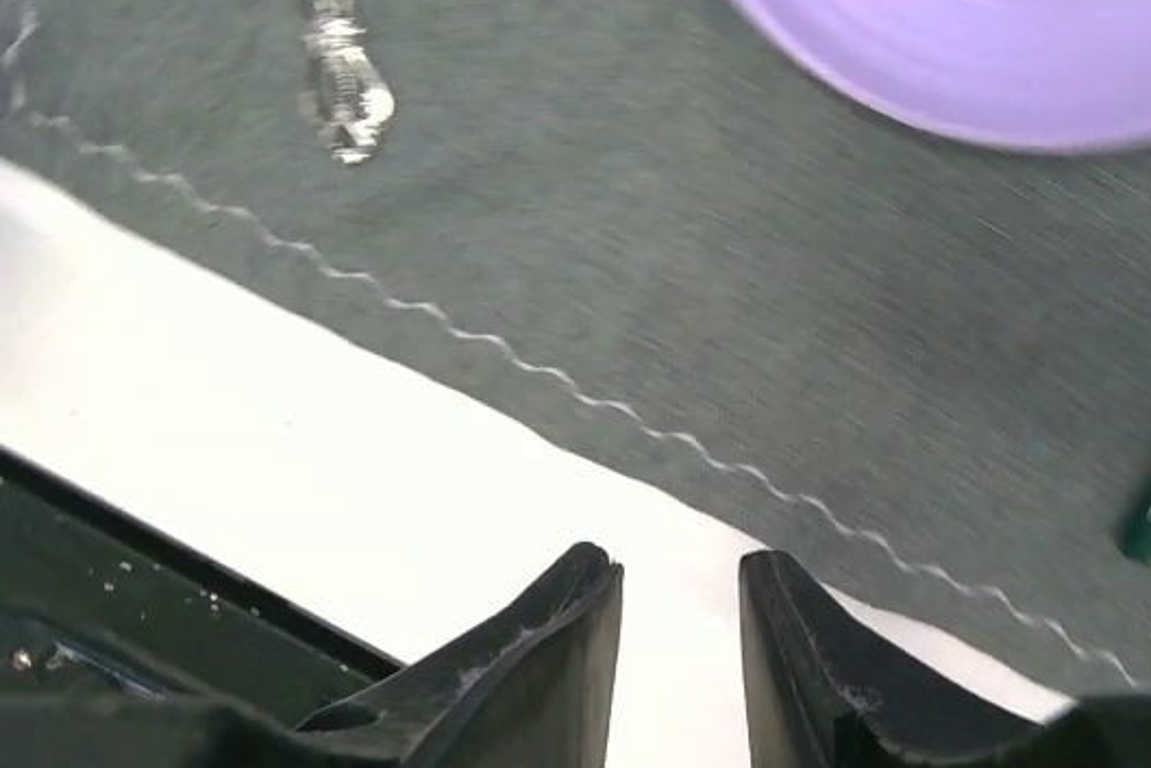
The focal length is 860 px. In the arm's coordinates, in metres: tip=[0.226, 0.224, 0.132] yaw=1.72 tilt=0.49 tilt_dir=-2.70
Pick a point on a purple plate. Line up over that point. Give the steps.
Purple plate: pixel (1047, 22)
Going straight down, the gripper lands at: (742, 359)
Gap right in the image ≈ 0.072 m
Gap up in the image ≈ 0.091 m
Image right, in the arm's axes = (cos(yaw), sin(yaw)) = (cos(1.72), sin(1.72)) = (-0.149, 0.989)
Image up, in the arm's axes = (-sin(yaw), cos(yaw)) = (-0.989, -0.149)
Move = gap right × image right + gap up × image up = 0.072 × (-0.149, 0.989) + 0.091 × (-0.989, -0.149) = (-0.101, 0.058) m
Goal = tip + move = (0.226, 0.224) + (-0.101, 0.058) = (0.125, 0.282) m
Length of the move = √((-0.101)² + 0.058²) = 0.116 m
Lined up to begin with (within 0.02 m)? 0.116 ≥ 0.02, so no
